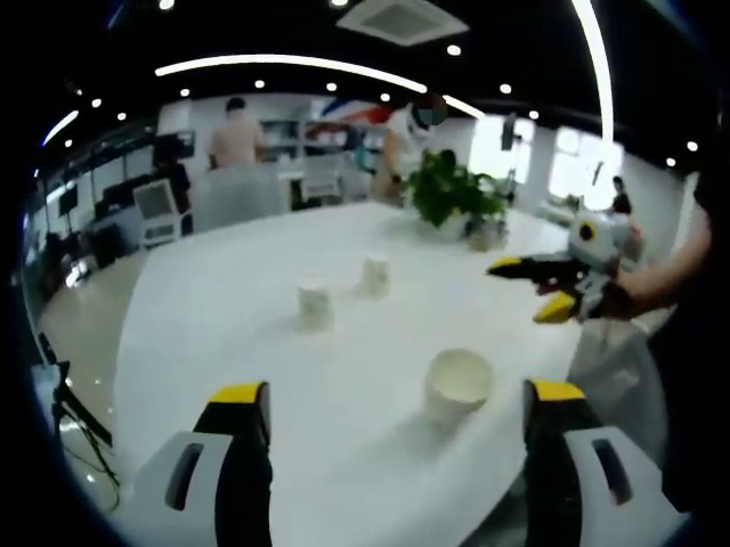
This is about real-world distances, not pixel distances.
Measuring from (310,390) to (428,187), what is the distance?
712 millimetres

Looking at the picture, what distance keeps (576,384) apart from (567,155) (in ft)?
17.339

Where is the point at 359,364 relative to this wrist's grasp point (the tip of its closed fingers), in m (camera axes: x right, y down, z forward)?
(-0.045, 0.077, 0.231)

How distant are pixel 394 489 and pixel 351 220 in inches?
37.91

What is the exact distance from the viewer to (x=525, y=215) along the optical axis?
5.436 ft

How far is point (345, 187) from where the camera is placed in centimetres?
274.1

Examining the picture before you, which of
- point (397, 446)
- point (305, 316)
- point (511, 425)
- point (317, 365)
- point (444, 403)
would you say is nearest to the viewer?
point (444, 403)

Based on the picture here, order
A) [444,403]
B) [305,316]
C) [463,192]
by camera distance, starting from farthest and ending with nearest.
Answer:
1. [463,192]
2. [305,316]
3. [444,403]

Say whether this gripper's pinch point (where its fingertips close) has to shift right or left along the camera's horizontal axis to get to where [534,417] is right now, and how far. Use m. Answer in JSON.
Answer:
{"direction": "right", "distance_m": 0.057}

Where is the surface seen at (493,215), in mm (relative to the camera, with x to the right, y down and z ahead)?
(362, -228, 785)

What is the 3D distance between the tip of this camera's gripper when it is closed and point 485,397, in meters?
0.146

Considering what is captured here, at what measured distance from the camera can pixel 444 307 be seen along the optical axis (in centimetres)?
50.7

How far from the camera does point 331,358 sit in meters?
0.359

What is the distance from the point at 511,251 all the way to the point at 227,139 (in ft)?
7.995

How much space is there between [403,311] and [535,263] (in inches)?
10.88

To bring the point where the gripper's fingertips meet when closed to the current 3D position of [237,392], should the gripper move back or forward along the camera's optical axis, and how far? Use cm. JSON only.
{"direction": "back", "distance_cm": 4.2}

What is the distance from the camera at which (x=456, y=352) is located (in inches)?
10.01

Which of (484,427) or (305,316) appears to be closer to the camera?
(484,427)

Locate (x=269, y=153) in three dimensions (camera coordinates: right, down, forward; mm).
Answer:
(-2455, -2579, 3991)

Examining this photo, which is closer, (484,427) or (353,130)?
(484,427)

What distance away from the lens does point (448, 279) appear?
0.617m

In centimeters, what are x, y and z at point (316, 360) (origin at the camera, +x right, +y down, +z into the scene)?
(-11.5, 12.4, 34.9)

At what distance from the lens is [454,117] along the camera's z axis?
15.788 feet

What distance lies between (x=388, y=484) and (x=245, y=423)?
0.724 feet

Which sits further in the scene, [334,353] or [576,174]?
[576,174]

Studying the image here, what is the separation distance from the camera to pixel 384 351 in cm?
38.4

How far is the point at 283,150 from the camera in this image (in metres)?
4.144
